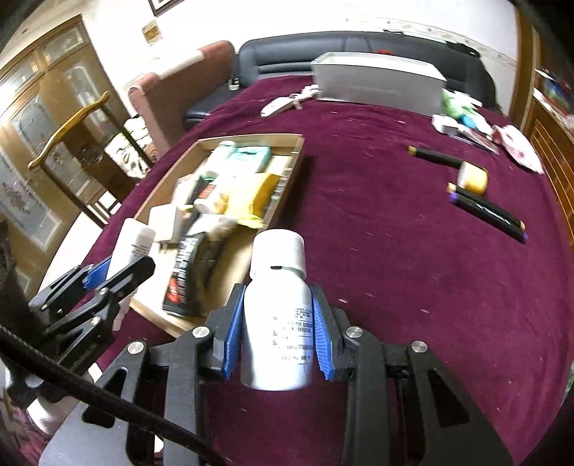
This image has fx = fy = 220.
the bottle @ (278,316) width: 31 mm
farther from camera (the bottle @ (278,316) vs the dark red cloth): The dark red cloth
